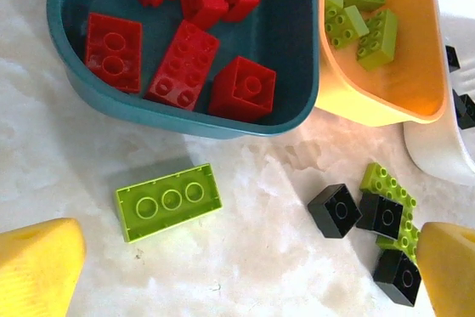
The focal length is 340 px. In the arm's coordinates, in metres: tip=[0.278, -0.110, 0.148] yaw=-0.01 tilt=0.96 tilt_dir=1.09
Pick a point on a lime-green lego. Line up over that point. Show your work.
Lime-green lego: pixel (154, 206)
Going straight down, the gripper lands at: (133, 239)
Offset right in the image: about 0.010 m
Offset up in the image: about 0.019 m
Image right, in the arm's axes = (cos(yaw), sin(yaw)) = (cos(-0.01), sin(-0.01)) = (1.000, -0.010)
Image up, in the arm's axes = (-sin(yaw), cos(yaw)) = (0.010, 1.000)
Move = offset right * image right + offset up * image up = 0.010 * (1.000, -0.010) + 0.019 * (0.010, 1.000) = (0.010, 0.019) m
New position = tip + move = (0.278, -0.110) + (0.010, 0.019) = (0.288, -0.091) m
Distance to move = sqrt(0.010^2 + 0.019^2) = 0.021 m
Lined up before moving (within 0.02 m)? 0.021 >= 0.02, so no
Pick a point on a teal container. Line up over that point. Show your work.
Teal container: pixel (279, 36)
Going straight down, the gripper lands at: (133, 239)
Offset right in the image: about 0.091 m
Offset up in the image: about 0.156 m
Image right, in the arm's axes = (cos(yaw), sin(yaw)) = (cos(-0.01), sin(-0.01)) = (1.000, -0.010)
Image up, in the arm's axes = (-sin(yaw), cos(yaw)) = (0.010, 1.000)
Move = offset right * image right + offset up * image up = 0.091 * (1.000, -0.010) + 0.156 * (0.010, 1.000) = (0.093, 0.155) m
New position = tip + move = (0.278, -0.110) + (0.093, 0.155) = (0.371, 0.045) m
Distance to move = sqrt(0.093^2 + 0.155^2) = 0.181 m
Lined up before moving (within 0.02 m)? 0.181 >= 0.02, so no
